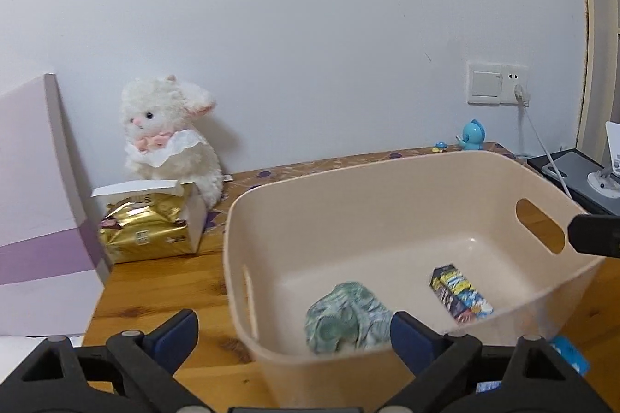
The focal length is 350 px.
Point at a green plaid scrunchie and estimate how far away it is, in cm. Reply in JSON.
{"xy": [348, 324], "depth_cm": 27.7}
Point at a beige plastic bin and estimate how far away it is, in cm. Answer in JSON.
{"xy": [387, 181], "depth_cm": 34.5}
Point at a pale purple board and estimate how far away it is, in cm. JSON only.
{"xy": [4, 218], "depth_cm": 52.0}
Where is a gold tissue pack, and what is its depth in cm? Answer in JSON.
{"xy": [147, 227], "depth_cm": 43.2}
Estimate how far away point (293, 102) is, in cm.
58.6
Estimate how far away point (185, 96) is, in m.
0.48
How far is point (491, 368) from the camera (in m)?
0.09
